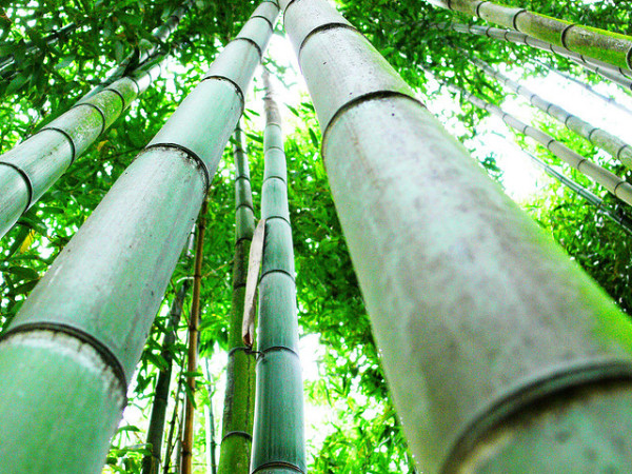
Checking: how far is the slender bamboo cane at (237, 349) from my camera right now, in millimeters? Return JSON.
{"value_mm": 2300}
